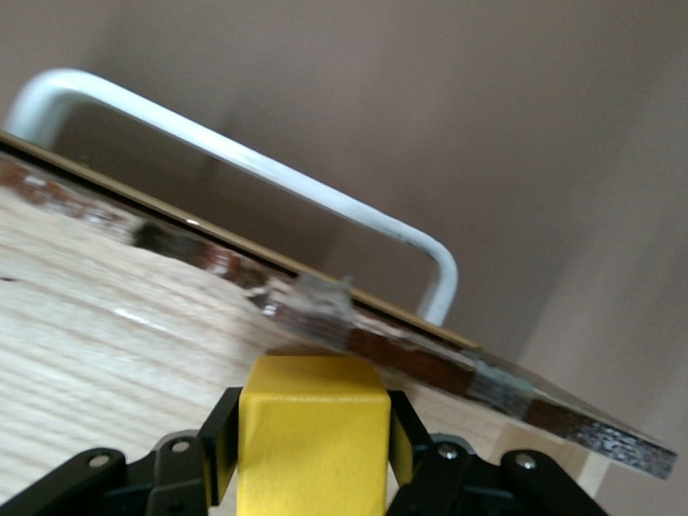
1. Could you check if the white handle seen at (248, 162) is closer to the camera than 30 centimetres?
Yes.
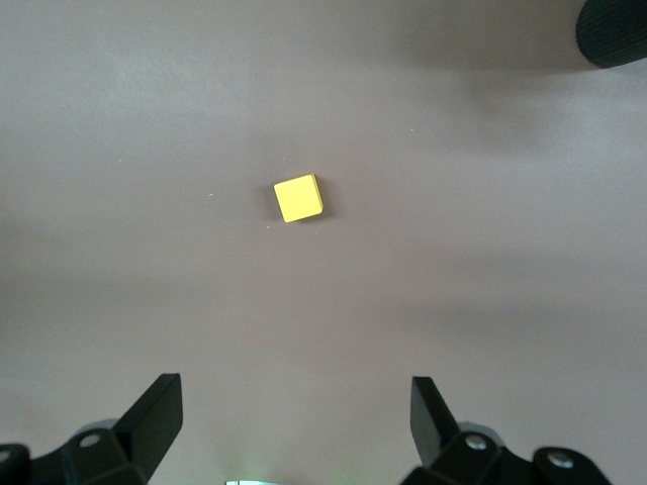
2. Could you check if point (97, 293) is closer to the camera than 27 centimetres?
No.
